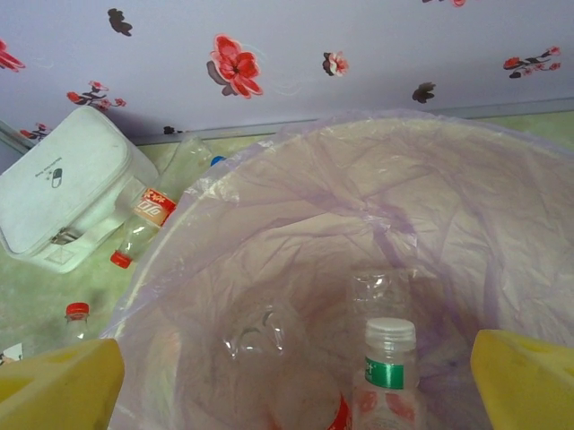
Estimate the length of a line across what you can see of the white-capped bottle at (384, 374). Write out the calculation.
Actual size ~ 4.5 cm
Edge pixels: (358, 374), (417, 374)
Size in the image = 417 - 358 = 59 px
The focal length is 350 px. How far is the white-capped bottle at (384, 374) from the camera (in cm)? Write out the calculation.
Depth = focal length * actual size / size in the image = 350 * 4.5 / 59 = 26.7 cm
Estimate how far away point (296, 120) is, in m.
0.628
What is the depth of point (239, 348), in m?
0.260
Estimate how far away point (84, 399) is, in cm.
7.6
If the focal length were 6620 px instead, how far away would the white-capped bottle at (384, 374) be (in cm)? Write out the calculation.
Depth = focal length * actual size / size in the image = 6620 * 4.5 / 59 = 504.9 cm
